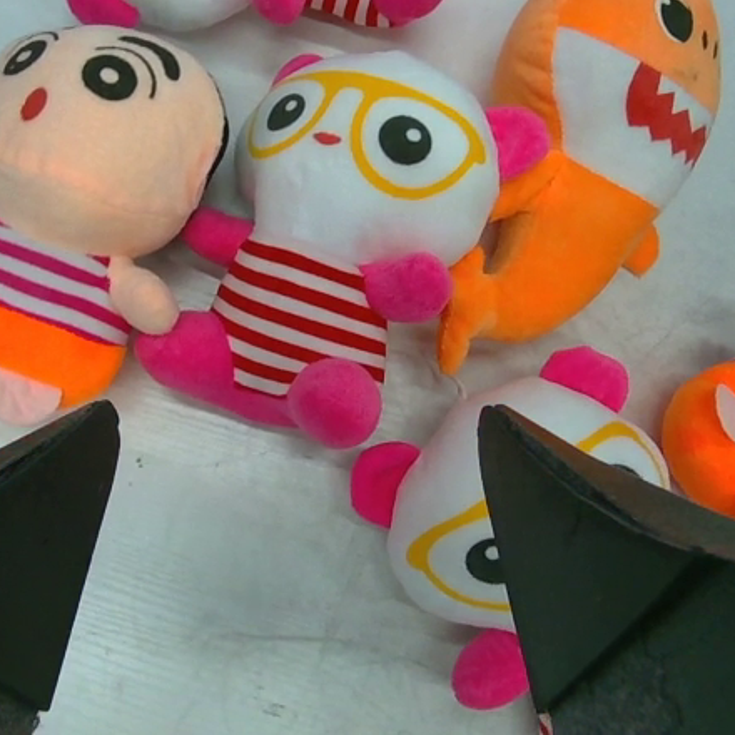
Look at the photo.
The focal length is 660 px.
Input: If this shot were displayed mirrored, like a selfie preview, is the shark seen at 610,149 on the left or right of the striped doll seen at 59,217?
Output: left
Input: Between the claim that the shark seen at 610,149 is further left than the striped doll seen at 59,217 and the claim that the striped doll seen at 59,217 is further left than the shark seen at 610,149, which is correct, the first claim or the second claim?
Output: the second claim
